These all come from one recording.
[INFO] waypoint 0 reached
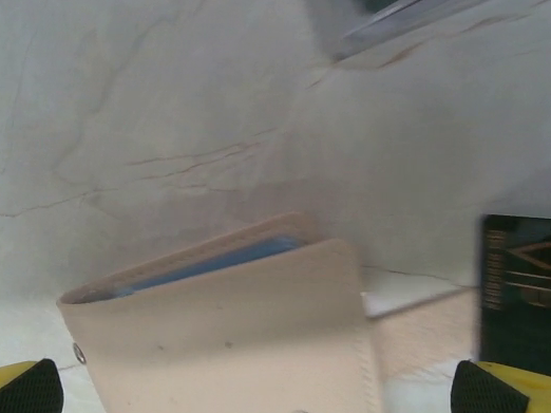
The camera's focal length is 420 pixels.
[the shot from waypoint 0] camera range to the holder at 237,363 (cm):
11.5
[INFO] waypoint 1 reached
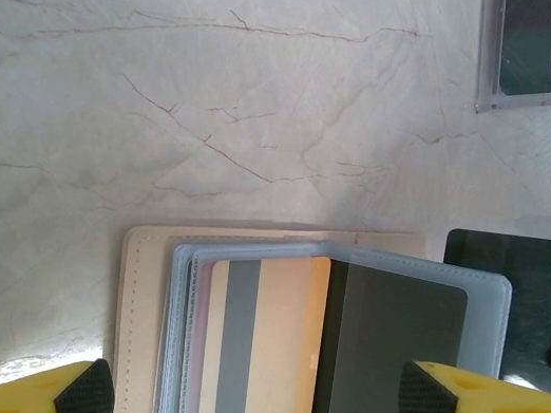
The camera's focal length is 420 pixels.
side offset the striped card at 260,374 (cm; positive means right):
0.2
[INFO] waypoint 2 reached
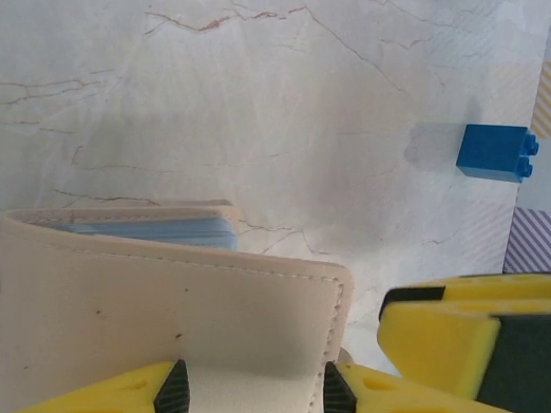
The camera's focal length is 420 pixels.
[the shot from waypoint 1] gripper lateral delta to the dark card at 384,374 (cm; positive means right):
4.7
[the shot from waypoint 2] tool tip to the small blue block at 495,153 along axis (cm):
21.0
